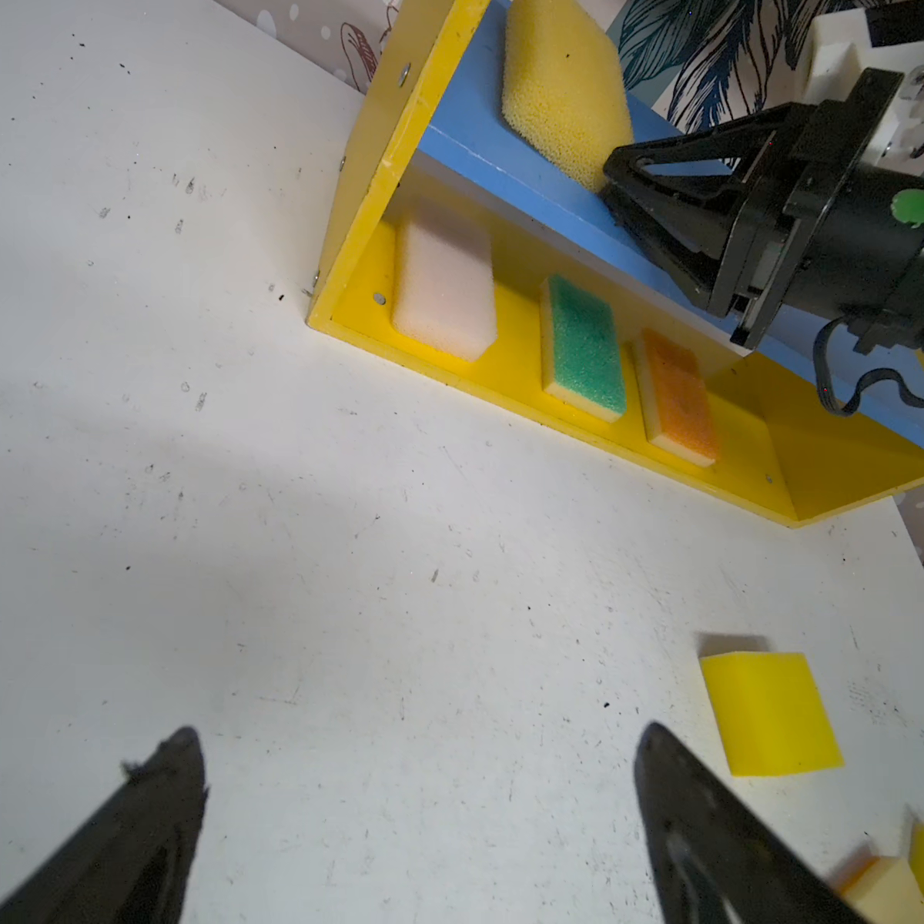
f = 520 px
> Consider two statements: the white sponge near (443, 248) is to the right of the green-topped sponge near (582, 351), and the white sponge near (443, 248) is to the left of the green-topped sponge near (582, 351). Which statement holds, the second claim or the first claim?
the second claim
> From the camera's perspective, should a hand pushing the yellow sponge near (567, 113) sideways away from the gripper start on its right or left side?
left
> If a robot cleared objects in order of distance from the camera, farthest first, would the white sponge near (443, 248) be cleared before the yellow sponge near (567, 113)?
yes
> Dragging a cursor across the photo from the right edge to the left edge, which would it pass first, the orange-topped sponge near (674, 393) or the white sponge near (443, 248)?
the orange-topped sponge
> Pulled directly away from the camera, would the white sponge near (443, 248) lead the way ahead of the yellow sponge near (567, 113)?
yes
